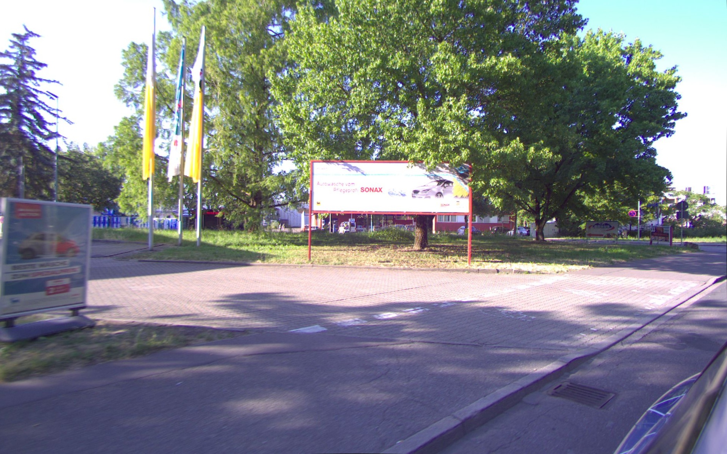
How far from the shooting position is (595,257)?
1402 cm

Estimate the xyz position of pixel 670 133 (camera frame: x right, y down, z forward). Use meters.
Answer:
(15.82, -4.34, 19.06)

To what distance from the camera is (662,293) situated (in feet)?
27.8

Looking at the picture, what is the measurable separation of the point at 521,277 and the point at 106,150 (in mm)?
18157

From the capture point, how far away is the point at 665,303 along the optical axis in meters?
7.49

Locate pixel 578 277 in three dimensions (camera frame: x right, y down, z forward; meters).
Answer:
(6.04, 1.44, 10.34)

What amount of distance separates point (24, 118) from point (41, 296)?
28164 mm

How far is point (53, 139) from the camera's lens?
24.3 m

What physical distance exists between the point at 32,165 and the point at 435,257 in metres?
27.1

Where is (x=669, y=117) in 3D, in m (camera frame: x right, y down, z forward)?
(15.90, -5.19, 19.23)

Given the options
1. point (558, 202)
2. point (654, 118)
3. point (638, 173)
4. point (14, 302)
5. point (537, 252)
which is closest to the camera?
point (14, 302)

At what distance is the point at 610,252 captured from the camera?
51.5 ft

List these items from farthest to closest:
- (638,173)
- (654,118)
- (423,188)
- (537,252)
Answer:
(638,173) > (654,118) > (537,252) > (423,188)

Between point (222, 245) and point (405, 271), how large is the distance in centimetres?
862

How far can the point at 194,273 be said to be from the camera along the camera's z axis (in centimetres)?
969

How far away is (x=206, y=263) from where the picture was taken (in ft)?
37.7

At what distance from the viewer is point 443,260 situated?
494 inches

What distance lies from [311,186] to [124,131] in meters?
11.1

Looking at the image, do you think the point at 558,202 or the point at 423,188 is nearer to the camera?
the point at 423,188

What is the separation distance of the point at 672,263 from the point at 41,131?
114 ft

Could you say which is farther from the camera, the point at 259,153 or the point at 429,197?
the point at 259,153

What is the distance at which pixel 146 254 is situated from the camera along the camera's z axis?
12.8 m

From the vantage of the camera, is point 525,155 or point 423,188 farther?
point 423,188
